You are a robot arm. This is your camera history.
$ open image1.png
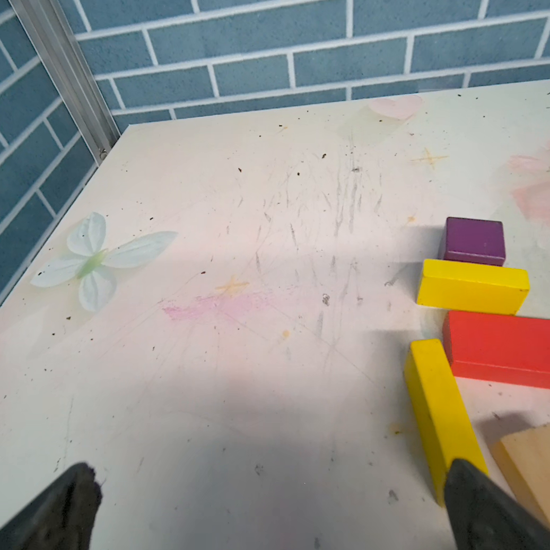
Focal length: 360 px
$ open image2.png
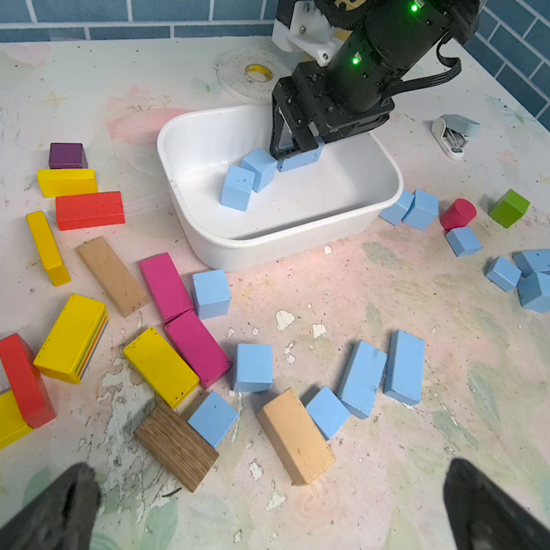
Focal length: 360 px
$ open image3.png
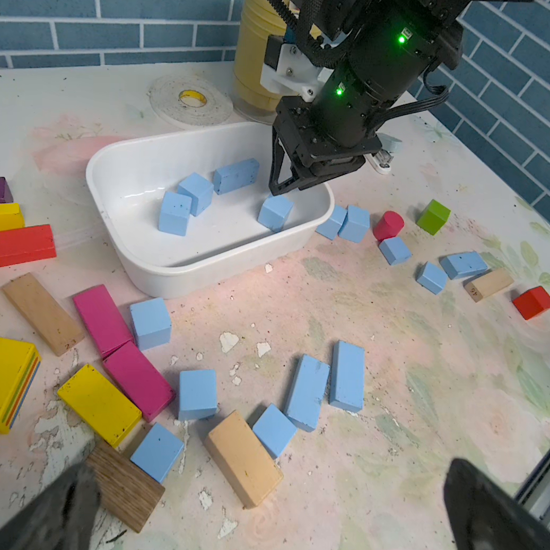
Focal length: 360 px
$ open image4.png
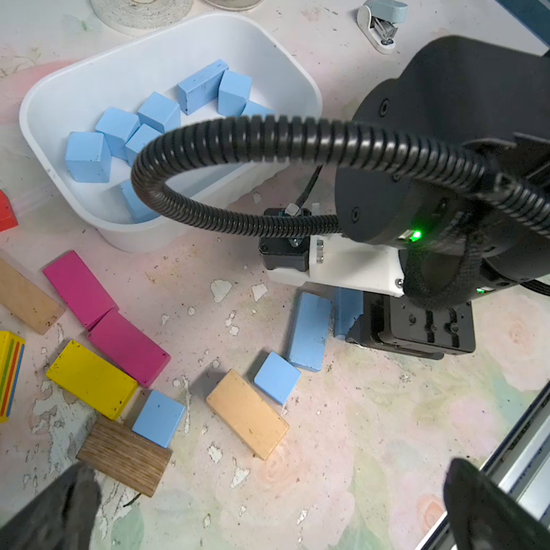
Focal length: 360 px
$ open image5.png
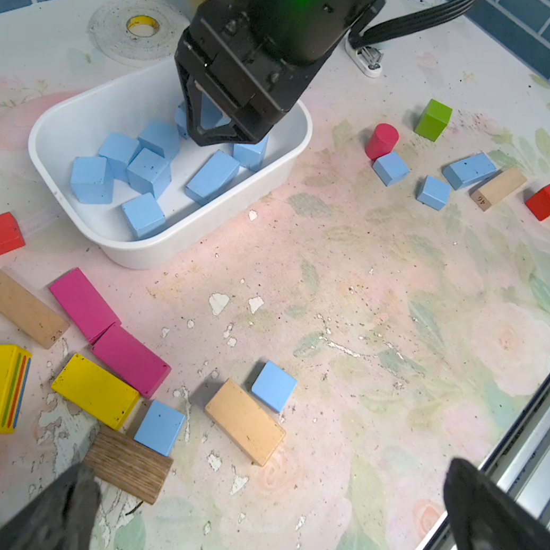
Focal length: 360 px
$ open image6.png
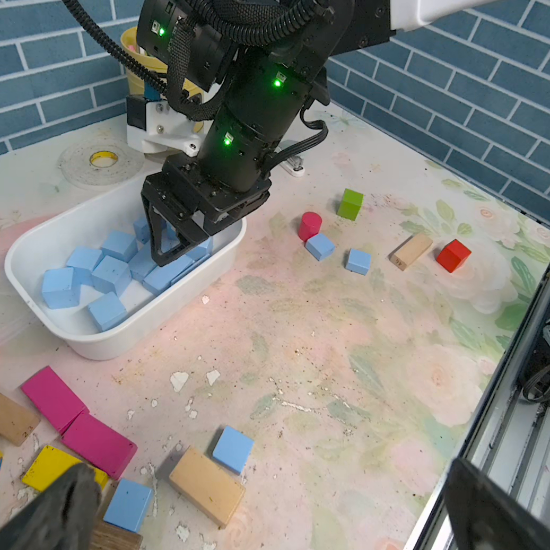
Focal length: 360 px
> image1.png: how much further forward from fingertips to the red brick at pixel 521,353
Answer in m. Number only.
0.071
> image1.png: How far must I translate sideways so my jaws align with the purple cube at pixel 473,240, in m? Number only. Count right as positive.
+0.118
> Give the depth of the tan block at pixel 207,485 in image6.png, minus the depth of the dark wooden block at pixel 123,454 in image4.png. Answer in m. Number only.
0.042
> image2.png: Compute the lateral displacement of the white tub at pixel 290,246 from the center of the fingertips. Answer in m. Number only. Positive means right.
+0.021
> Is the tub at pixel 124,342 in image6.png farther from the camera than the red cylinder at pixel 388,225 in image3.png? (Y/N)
N
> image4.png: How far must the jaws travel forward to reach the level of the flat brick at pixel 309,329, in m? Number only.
0.188
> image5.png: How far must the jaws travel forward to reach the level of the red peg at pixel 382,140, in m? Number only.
0.364
